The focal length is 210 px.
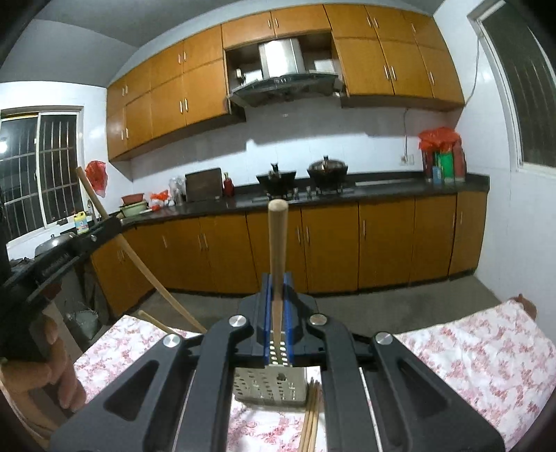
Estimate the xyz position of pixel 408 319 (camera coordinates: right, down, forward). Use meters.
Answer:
(0.860, 0.604, 1.100)

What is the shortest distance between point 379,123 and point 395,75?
1.689ft

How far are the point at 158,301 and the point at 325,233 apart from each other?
1.612 meters

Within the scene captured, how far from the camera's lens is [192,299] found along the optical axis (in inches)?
68.83

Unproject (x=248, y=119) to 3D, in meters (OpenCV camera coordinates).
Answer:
(-0.262, -1.004, 1.810)

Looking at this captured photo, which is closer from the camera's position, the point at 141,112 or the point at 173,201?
the point at 141,112

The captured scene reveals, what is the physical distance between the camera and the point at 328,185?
1540 millimetres

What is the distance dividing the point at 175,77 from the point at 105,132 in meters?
1.141

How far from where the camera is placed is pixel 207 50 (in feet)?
4.298

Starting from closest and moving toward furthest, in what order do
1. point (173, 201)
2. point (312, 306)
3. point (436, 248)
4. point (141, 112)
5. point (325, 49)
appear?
1. point (312, 306)
2. point (436, 248)
3. point (325, 49)
4. point (141, 112)
5. point (173, 201)

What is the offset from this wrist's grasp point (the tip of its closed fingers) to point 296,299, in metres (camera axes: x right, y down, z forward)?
(0.008, -0.004, -0.037)

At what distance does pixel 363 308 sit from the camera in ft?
4.394

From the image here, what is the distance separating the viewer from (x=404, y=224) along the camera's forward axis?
4.162ft

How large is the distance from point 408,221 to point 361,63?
122.6cm

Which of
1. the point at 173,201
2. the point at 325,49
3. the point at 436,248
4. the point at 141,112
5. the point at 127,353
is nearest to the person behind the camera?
the point at 127,353

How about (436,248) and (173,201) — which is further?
(173,201)

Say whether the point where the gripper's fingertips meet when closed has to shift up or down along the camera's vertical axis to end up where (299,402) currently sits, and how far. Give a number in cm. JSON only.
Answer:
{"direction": "down", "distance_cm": 25.4}

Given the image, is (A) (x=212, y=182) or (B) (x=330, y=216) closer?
(B) (x=330, y=216)

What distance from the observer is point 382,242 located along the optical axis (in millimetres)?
1336

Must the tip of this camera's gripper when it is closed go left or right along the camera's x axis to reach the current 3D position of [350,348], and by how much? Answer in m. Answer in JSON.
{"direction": "right", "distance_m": 0.023}

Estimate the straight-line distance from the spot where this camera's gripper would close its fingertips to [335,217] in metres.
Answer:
1.282

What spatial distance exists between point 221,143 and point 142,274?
1484 mm

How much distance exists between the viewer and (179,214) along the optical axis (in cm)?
160.2

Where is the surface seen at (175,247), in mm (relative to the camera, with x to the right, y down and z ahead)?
(-852, 173, 1656)

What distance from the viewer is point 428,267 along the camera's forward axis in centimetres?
131.7

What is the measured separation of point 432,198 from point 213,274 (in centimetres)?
176.0

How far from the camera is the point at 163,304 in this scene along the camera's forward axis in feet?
5.458
